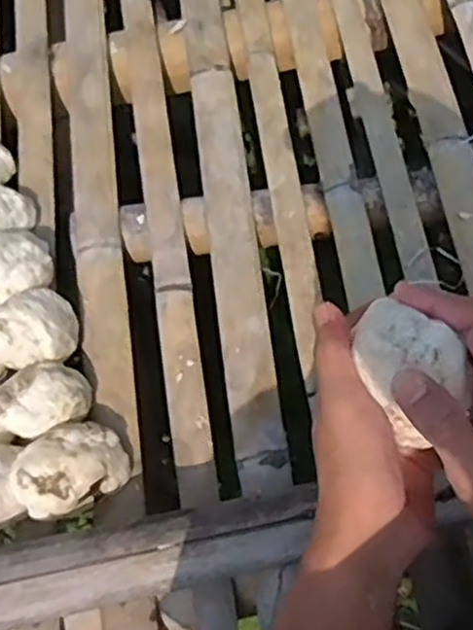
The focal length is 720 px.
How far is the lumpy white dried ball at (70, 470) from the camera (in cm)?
58.6
